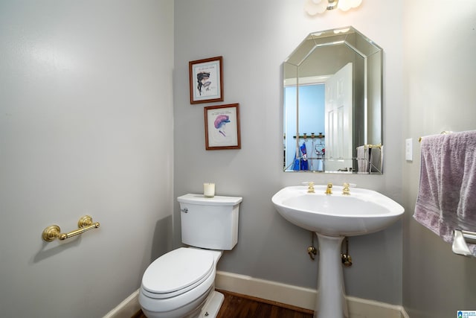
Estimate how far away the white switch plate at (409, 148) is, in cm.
105.0
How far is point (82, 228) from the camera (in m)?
0.82
